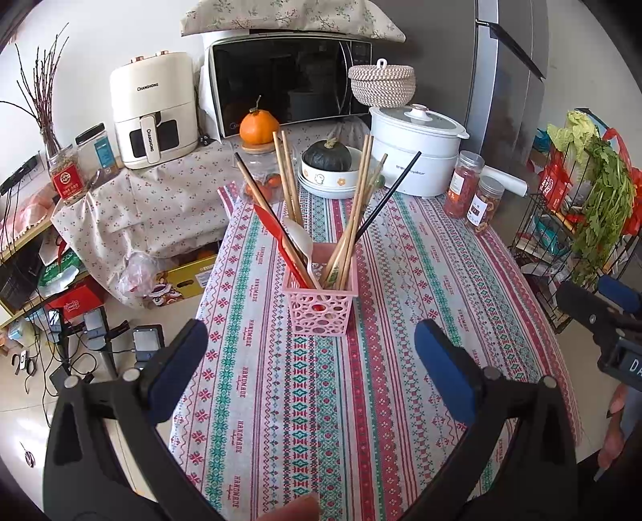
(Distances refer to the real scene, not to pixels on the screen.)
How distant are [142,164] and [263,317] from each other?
507 mm

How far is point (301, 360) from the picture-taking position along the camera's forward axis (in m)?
0.284

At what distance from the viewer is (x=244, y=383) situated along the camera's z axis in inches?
10.26

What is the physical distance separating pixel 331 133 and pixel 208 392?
72.5cm

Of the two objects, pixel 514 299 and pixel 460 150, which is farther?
pixel 460 150

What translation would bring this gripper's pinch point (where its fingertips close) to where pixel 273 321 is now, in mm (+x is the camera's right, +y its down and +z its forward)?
(-51, 60, 197)

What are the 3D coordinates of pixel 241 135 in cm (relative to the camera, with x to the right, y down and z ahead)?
(-13.7, -23.4, 44.4)

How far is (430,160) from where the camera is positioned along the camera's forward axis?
450 mm

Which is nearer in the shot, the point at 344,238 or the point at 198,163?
the point at 344,238

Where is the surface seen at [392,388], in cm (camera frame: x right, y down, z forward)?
(9.9, 16.3, 25.0)

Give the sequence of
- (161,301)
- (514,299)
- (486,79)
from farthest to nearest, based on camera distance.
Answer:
(161,301) → (486,79) → (514,299)

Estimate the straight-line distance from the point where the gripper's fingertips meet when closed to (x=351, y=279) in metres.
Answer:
0.134

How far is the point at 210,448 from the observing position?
193 millimetres

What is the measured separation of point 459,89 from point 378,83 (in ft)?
1.001

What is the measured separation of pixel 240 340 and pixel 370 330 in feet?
0.571

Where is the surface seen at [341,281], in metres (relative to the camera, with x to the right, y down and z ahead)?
(0.037, 0.035, 0.285)

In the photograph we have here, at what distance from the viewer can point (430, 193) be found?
51.4 centimetres

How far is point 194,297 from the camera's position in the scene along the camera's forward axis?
718mm

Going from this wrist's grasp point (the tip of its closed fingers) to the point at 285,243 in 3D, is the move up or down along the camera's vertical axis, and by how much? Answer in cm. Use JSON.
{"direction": "up", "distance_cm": 4.3}

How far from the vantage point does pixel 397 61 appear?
2.077 feet

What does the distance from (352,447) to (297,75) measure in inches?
28.53

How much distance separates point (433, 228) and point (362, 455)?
425 mm

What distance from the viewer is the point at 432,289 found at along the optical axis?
355 mm

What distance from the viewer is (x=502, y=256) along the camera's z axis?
394 mm

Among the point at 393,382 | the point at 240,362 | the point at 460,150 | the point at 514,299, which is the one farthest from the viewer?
the point at 460,150

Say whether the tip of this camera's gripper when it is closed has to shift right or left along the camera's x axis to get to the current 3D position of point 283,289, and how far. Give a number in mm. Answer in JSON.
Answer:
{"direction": "left", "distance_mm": 27}
